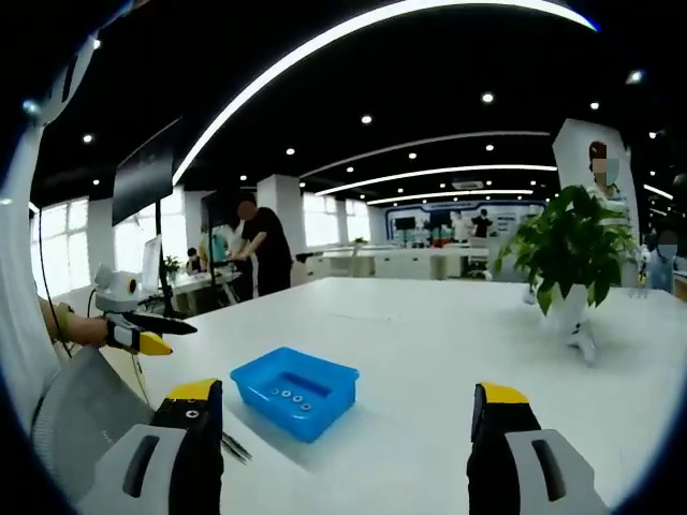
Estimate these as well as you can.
Give the depth of the washers located at [286, 393] relative to the camera. In mm, please. Leave out the unit.
=> 319
Distance from camera: which is greater, the container located at [327, 380] or the tweezers located at [231, 445]?
=> container
How far is the spot at [462, 261] from me, looking through this camera (mm)? Leave out the unit.
=> 4279
Depth estimate for the spot at [453, 167], please. In mm, please. Leave out the unit.
=> 3995
Give me the depth of the spot at [305, 368]. In mm, please. Leave out the unit.
=> 351
